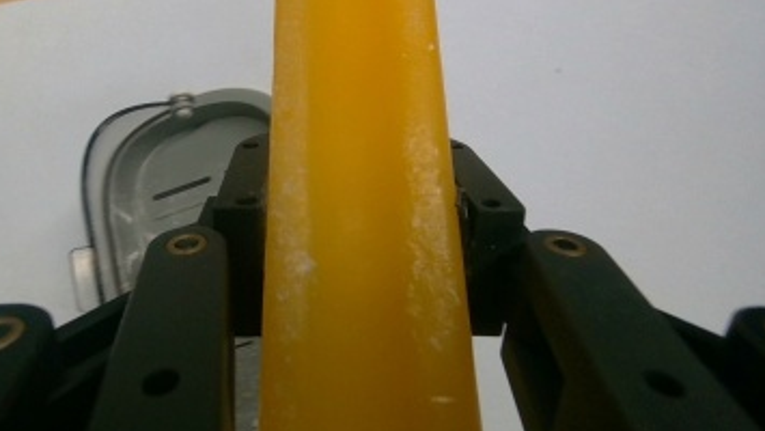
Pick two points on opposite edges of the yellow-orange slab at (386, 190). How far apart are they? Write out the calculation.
Actual size ≈ 3.2 cm
Edge pixels: (268, 190), (455, 190)
Size in the image = 455 - 268 = 187 px
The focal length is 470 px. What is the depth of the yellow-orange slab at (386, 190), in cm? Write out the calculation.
Depth = focal length * actual size / size in the image = 470 * 3.2 / 187 = 8.0 cm
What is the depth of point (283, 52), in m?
0.089
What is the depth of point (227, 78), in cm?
23.6
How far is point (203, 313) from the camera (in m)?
0.062
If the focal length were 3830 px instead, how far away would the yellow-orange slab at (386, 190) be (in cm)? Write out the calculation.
Depth = focal length * actual size / size in the image = 3830 * 3.2 / 187 = 65.5 cm
